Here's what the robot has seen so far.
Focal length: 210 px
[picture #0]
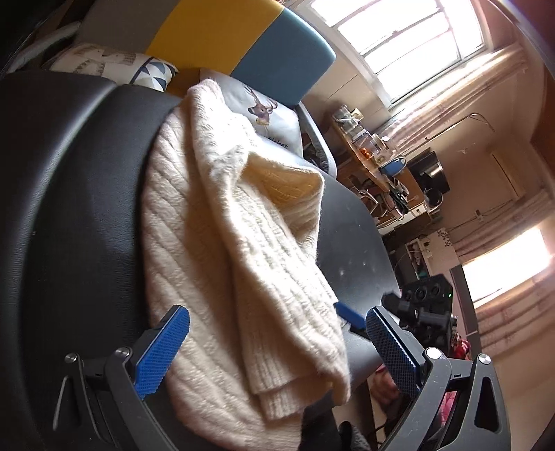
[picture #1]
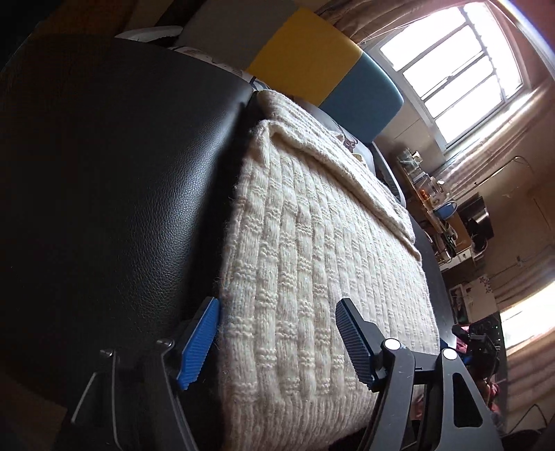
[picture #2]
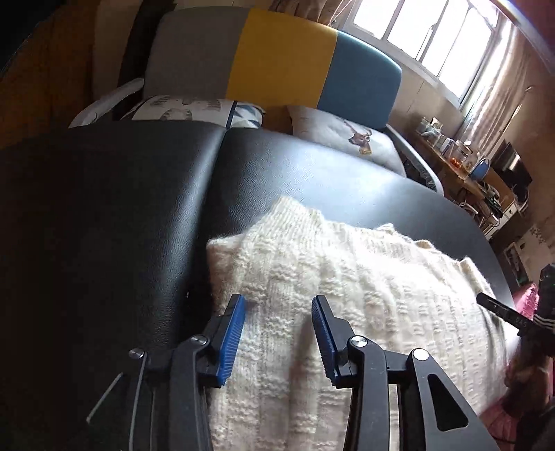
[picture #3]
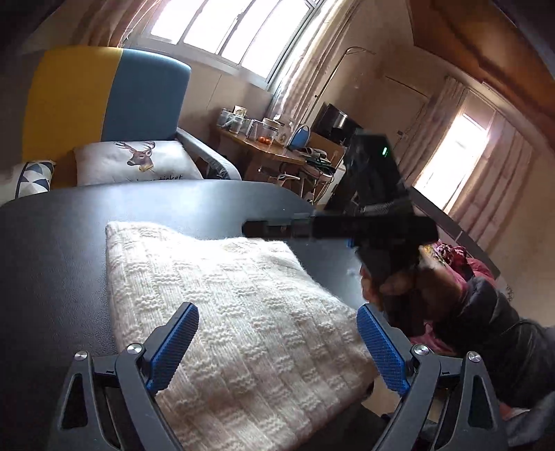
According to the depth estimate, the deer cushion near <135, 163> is 57.8 centimeters from the camera.
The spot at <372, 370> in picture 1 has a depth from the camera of 6.8 centimeters.
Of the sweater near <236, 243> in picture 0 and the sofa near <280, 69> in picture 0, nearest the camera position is the sweater.
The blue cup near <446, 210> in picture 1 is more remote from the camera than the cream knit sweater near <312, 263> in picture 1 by 145.1 centimeters.
